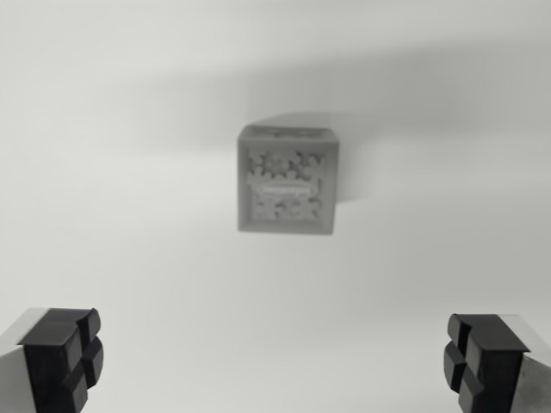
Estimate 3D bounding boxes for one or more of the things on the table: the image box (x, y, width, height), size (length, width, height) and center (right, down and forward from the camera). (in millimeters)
- gray cube block: [238, 125, 101, 109], [55, 53, 51], [8, -19, 264] mm

